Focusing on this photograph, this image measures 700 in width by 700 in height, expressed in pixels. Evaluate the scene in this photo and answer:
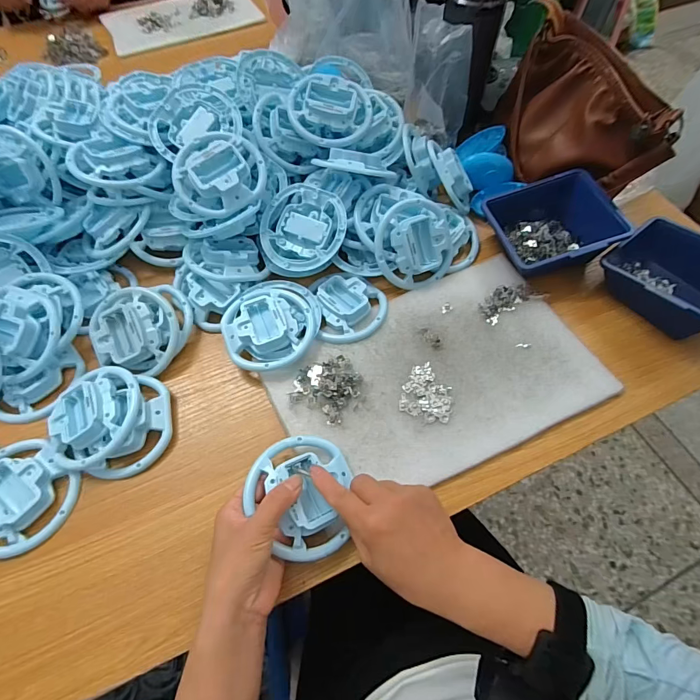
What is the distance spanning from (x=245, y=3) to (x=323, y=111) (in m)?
0.60

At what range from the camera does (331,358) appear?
1.447 feet

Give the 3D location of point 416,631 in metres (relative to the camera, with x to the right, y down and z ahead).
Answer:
(0.072, 0.305, 0.429)

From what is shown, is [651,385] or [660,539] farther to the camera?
[660,539]

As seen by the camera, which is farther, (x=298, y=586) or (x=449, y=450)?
(x=449, y=450)

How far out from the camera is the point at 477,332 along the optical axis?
453mm

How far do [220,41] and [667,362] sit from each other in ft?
3.08

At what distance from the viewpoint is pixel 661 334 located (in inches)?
17.55

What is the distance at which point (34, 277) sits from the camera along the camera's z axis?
0.46 m

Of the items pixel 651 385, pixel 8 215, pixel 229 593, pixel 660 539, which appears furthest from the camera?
pixel 660 539

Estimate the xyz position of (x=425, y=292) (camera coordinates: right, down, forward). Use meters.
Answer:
(0.092, -0.069, 0.482)

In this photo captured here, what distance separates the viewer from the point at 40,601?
0.34m

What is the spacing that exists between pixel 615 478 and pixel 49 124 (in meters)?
1.33

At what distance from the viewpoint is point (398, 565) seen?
0.931 feet

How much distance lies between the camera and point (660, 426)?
1.07 metres

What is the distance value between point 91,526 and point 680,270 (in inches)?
27.44

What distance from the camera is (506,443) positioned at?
1.285ft

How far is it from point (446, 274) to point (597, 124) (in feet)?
0.80

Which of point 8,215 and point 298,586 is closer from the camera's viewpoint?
point 298,586

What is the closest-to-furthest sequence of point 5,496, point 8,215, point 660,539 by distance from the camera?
point 5,496 → point 8,215 → point 660,539

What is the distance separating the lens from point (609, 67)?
454 millimetres

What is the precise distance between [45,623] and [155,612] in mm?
91

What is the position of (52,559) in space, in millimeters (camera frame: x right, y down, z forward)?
(-266, 187, 360)
